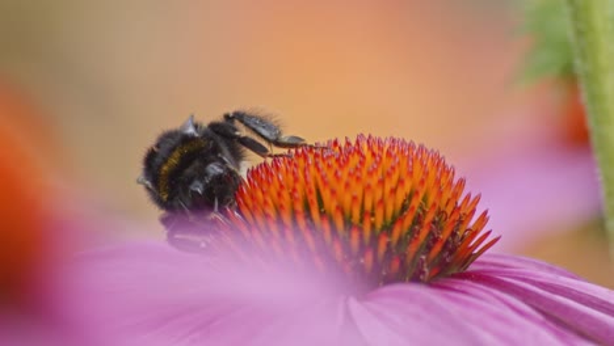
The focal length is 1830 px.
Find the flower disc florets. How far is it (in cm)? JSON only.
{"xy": [365, 210], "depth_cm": 19.4}
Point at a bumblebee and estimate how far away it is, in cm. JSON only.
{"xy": [206, 161], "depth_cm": 21.3}
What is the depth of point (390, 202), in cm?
19.5
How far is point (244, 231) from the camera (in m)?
0.197
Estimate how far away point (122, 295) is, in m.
0.193
